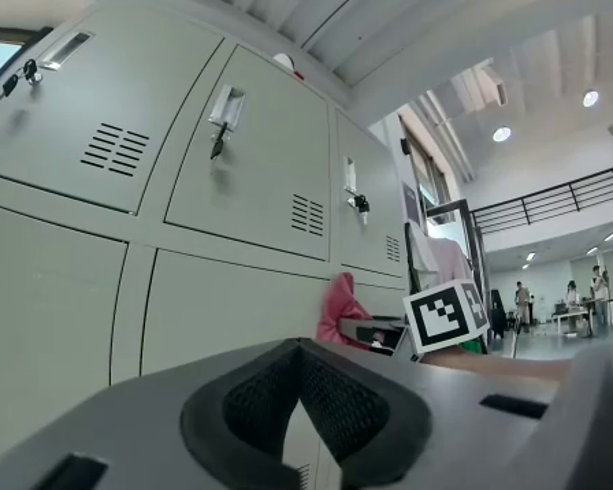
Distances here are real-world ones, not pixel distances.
**Question:** how far is it the spot at pixel <148, 322> to the spot at pixel <382, 99>
Tell me briefly.
**Answer:** I'd say 165.6 cm.

**Question:** please estimate depth for the spot at pixel <192, 311>
Tell me briefly.
**Answer:** The depth is 20.5 cm.

**Question:** So is the spot at pixel <304, 75> further from the camera than 60 cm, would you say?
**Answer:** Yes.

**Question:** Compared with the spot at pixel <171, 96>, is the spot at pixel <382, 99> farther from the camera?
**Answer:** Yes.

**Question:** Which one is more distant from the lens: the spot at pixel <148, 322> or the spot at pixel <409, 274>? Tell me briefly.
**Answer:** The spot at pixel <409, 274> is further away.

**Question:** depth of the spot at pixel <292, 138>
Tell me briefly.
**Answer:** It's about 36.2 cm away.

